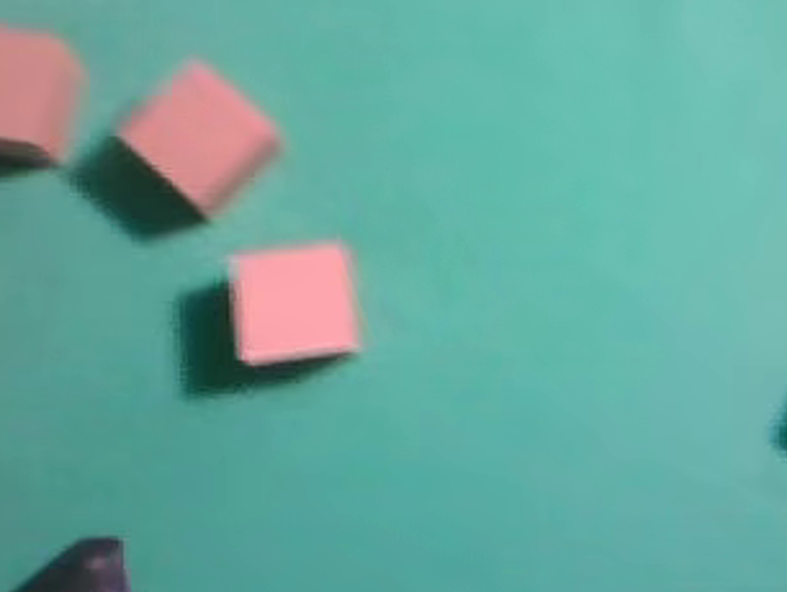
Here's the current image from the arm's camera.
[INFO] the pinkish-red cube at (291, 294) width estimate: 3.3 cm
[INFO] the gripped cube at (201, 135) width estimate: 3.3 cm
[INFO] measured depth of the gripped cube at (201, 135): 34.7 cm
